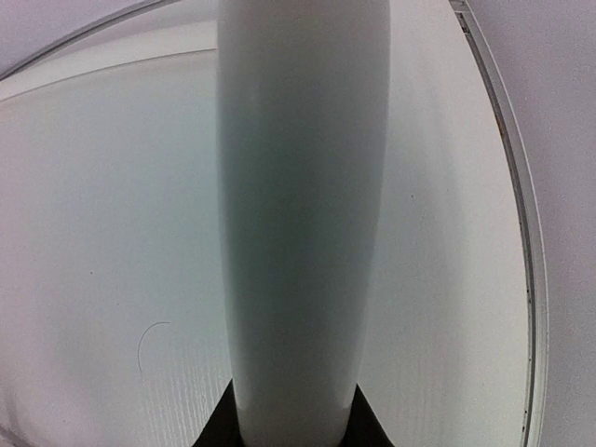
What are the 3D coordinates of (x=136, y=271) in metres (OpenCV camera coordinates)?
(-0.110, 0.034, 0.208)

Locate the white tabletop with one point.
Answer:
(93, 233)

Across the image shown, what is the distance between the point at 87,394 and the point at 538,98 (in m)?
0.41

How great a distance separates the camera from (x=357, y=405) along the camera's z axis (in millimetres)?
78

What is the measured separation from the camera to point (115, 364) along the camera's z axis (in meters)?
0.20

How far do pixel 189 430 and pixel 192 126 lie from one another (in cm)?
21.8

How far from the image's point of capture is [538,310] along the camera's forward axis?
0.548ft

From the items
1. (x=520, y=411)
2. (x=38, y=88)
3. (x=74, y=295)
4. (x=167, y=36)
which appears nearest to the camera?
(x=520, y=411)

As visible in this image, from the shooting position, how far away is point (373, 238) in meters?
0.19

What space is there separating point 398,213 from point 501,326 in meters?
0.10

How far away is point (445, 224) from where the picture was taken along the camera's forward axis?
18.3 centimetres

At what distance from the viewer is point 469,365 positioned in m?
0.17

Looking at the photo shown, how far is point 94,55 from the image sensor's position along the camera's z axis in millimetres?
247

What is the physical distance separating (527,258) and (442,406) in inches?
4.42

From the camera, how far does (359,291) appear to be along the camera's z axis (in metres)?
0.18

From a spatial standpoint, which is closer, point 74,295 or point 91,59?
point 74,295

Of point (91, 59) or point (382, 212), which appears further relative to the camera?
point (91, 59)

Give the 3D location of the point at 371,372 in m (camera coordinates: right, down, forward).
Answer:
(0.048, 0.090, 0.175)
